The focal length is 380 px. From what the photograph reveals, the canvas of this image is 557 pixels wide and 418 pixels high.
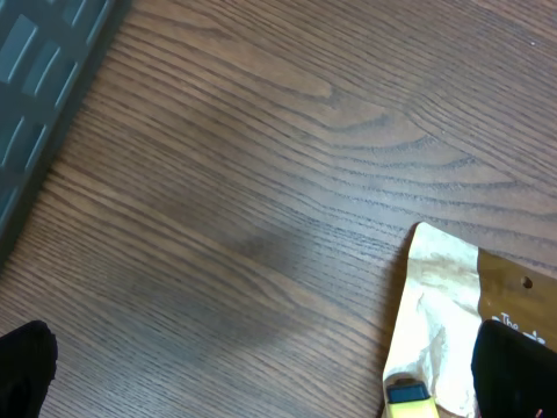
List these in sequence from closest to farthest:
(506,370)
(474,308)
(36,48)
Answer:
1. (506,370)
2. (36,48)
3. (474,308)

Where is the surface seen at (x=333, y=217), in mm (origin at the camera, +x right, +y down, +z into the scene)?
(35, 6, 243)

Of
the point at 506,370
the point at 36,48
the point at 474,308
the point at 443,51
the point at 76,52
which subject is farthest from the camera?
the point at 443,51

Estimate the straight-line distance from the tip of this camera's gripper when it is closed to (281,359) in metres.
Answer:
0.160

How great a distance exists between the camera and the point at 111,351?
0.236 meters

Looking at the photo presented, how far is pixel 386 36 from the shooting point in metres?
0.245

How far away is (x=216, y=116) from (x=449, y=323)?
0.186m

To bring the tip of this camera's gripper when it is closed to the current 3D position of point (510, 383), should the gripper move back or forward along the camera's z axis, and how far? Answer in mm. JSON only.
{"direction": "back", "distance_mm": 19}

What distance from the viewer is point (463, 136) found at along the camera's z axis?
24.8 centimetres

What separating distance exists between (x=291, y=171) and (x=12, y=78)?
0.154m

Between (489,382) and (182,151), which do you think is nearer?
(489,382)

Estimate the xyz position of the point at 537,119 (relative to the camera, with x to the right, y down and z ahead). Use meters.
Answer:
(0.166, -0.058, 0.250)

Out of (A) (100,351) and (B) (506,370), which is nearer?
(B) (506,370)

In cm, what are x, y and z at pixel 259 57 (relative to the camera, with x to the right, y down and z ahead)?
(-1.3, -9.7, 24.0)

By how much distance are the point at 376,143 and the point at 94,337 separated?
22.0cm

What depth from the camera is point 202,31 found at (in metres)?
0.238

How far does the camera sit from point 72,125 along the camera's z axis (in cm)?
23.2

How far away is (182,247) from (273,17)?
158 mm

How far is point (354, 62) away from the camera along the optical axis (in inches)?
9.59

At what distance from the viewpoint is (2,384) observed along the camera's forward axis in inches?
2.74

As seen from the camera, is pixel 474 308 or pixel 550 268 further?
pixel 550 268

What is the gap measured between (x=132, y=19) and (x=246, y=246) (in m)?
0.163

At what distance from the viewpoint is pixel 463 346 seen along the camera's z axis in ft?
0.289

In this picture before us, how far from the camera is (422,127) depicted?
246 mm

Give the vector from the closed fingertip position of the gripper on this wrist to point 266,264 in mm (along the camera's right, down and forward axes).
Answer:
(-2, 1, 146)

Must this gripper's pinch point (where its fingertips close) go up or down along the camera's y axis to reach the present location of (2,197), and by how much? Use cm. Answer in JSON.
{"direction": "up", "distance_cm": 3.9}

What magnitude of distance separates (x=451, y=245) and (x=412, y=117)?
0.279ft
